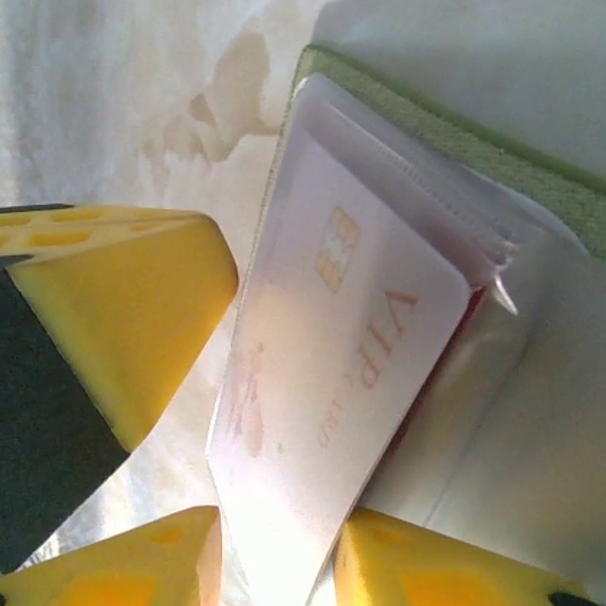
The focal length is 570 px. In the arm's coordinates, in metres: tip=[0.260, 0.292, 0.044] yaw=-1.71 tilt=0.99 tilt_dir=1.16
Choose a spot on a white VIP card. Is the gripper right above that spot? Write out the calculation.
White VIP card: pixel (318, 387)
Spot straight below the gripper: (403, 484)
Error right in the picture ≈ 0.004 m
Error up in the picture ≈ 0.026 m
Picture right, in the arm's axes = (cos(yaw), sin(yaw)) = (cos(-1.71), sin(-1.71)) = (-0.139, -0.990)
Picture up, in the arm's axes = (-sin(yaw), cos(yaw)) = (0.990, -0.139)
Move = error right × picture right + error up × picture up = 0.004 × (-0.139, -0.990) + 0.026 × (0.990, -0.139) = (0.025, -0.008) m
New position = tip + move = (0.260, 0.292) + (0.025, -0.008) = (0.285, 0.284) m
Length of the move = √(0.025² + (-0.008)²) = 0.026 m
Lined up (within 0.02 m)? 0.026 ≥ 0.02, so no
